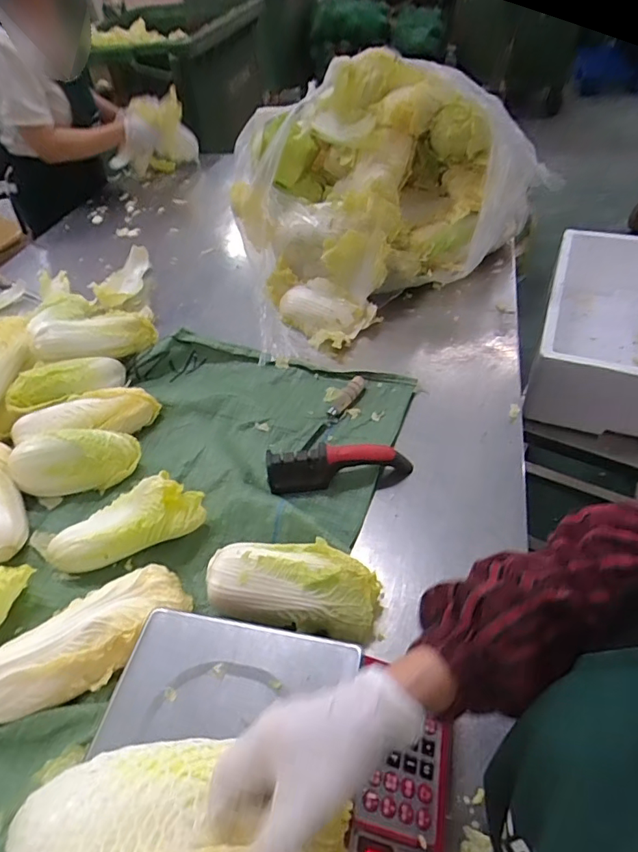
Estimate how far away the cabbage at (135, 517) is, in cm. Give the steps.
Edge pixels: (43, 555), (202, 493)
Real size ≈ 22.2 cm
Size in the image = √((202 - 43)² + (555 - 493)²) = 171 px
Focal length ≈ 500 px
Distance = focal length × real size / size in the image = 500 × 22.2 / 171 = 64.9 cm
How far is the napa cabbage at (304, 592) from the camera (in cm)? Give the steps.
Edge pixels: (208, 562), (382, 599)
Real size ≈ 20.9 cm
Size in the image = √((382 - 208)² + (599 - 562)²) = 178 px
Distance = focal length × real size / size in the image = 500 × 20.9 / 178 = 58.7 cm
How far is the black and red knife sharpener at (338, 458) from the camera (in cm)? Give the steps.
Edge pixels: (267, 482), (409, 460)
Real size ≈ 20.6 cm
Size in the image = √((409 - 267)² + (482 - 460)²) = 144 px
Distance = focal length × real size / size in the image = 500 × 20.6 / 144 = 71.5 cm
